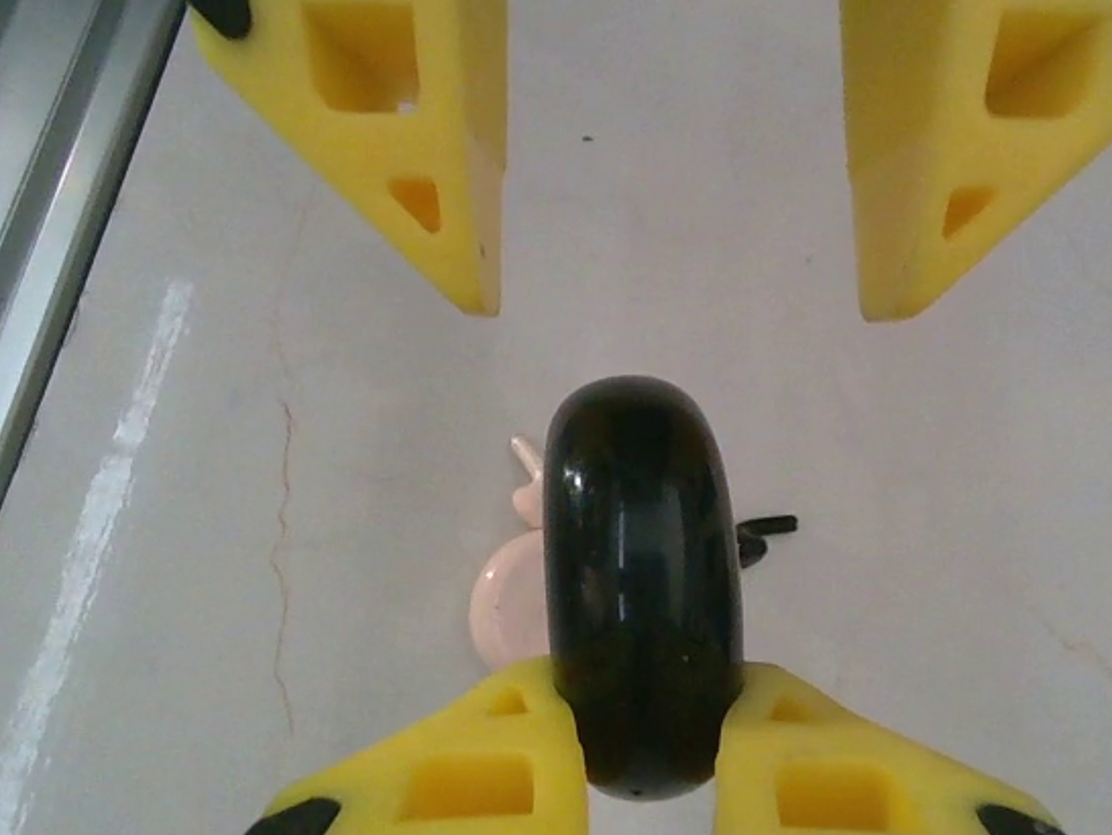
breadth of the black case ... 19 millimeters.
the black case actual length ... 44 millimeters.
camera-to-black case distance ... 75 millimeters.
